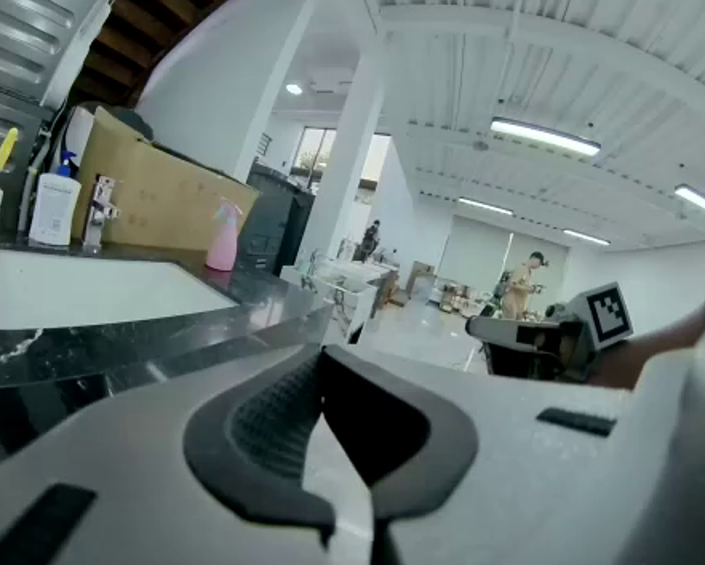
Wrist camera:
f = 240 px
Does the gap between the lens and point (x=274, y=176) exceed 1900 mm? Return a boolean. false
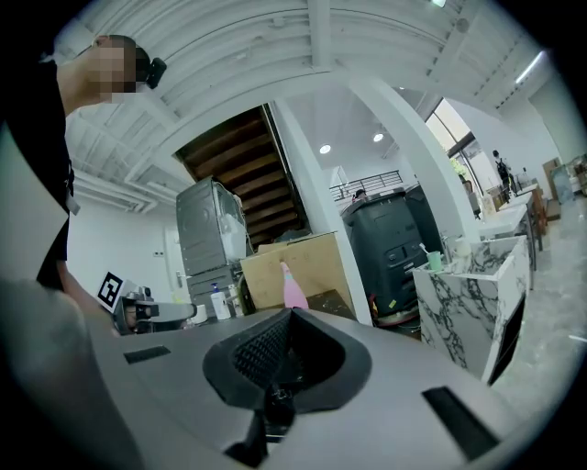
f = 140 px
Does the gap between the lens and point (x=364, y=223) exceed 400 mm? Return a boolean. true
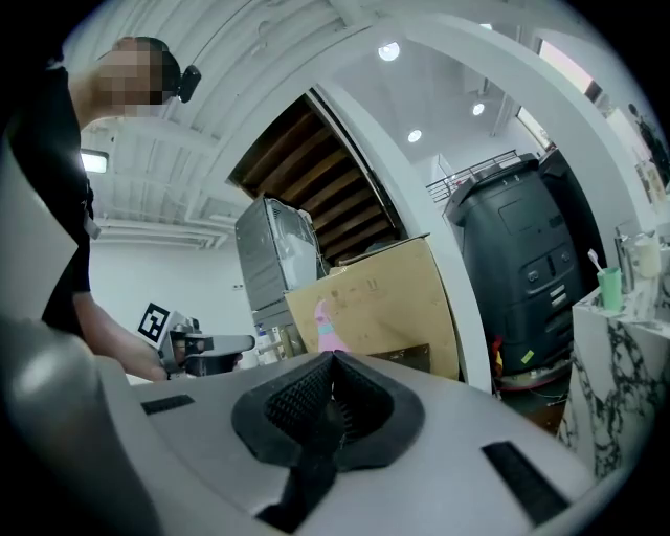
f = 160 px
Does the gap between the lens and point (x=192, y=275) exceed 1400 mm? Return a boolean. true
